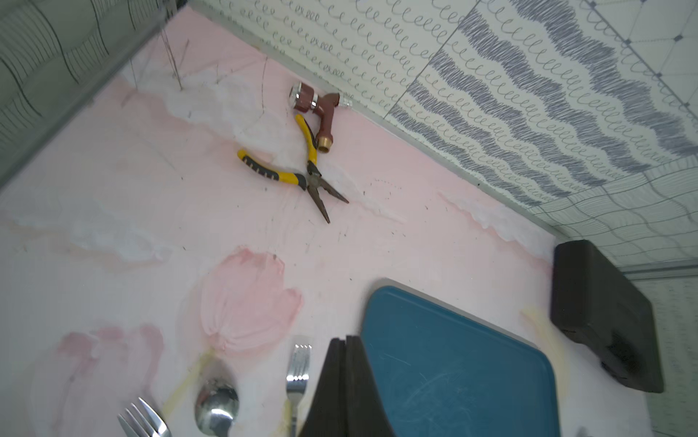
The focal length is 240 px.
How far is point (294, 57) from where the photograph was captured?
40.2cm

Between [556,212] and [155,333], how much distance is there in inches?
28.26

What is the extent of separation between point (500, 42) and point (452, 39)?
0.059 meters

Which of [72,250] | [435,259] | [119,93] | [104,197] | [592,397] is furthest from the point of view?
[592,397]

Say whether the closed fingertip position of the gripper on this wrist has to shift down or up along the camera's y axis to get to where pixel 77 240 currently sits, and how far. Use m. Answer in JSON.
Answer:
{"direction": "up", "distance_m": 0.026}

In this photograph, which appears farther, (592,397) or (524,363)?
(592,397)

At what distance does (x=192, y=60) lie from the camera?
1.100 ft

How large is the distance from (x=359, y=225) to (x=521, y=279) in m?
0.346

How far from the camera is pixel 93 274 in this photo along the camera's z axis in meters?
0.233

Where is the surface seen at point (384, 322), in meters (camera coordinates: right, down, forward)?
(0.053, 0.137, 0.330)

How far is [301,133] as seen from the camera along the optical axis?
0.370 m

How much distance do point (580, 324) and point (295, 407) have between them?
50.5cm

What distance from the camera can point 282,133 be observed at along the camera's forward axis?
0.357 meters

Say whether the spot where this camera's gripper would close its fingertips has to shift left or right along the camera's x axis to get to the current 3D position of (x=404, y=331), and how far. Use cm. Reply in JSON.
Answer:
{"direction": "right", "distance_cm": 8.1}

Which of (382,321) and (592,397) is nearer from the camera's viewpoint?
(382,321)

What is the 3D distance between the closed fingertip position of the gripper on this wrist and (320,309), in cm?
22.3

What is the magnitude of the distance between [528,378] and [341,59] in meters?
0.564

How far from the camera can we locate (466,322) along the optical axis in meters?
0.382

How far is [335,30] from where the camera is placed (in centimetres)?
35.1

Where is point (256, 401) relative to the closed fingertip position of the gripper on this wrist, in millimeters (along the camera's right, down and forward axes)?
(-92, 132, 160)

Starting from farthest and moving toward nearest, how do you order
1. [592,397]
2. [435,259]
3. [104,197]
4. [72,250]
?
[592,397]
[435,259]
[104,197]
[72,250]

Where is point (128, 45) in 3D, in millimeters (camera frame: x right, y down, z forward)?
(-273, -199, 308)

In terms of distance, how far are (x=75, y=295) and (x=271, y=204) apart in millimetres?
197

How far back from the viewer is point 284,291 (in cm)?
29.7

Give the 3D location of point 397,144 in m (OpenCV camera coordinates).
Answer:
(0.096, -0.119, 0.447)

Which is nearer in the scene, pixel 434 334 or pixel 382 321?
pixel 382 321

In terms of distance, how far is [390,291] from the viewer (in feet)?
1.141
